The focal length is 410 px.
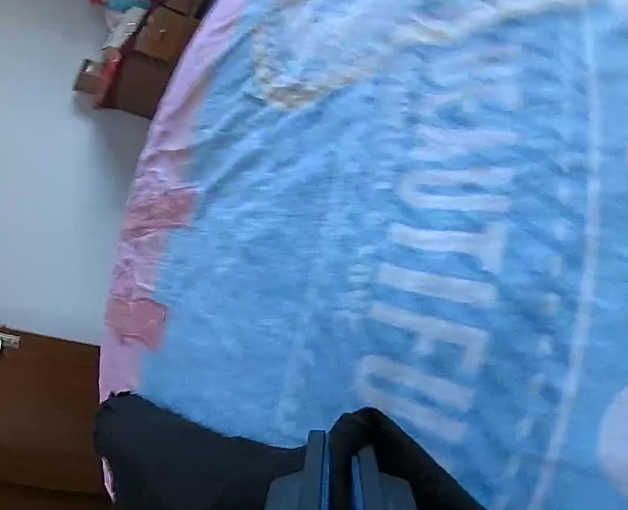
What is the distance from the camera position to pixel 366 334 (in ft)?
0.561

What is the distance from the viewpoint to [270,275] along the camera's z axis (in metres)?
0.254

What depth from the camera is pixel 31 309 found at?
1.658 meters

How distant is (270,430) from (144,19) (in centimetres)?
192.5

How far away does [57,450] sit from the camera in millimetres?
1501

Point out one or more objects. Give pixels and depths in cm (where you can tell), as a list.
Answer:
- bedspread (564, 176): 11.8 cm
- black pants (169, 464)

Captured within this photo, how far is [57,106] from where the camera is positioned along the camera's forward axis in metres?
1.740

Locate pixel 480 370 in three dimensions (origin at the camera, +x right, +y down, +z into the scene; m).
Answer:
(0.054, 0.036, 0.123)

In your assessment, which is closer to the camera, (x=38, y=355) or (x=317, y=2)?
(x=317, y=2)

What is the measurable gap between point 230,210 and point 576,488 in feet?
1.005

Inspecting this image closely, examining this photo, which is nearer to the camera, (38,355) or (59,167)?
(38,355)

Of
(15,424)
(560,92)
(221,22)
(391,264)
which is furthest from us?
(15,424)

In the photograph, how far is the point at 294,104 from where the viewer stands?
0.300m

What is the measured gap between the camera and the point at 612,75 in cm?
10.8

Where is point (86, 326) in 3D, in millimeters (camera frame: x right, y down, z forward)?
(-1143, 308, 1823)

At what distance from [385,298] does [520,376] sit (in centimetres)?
6.9

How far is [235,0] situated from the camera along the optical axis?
21.14 inches

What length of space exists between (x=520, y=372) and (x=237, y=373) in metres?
0.187
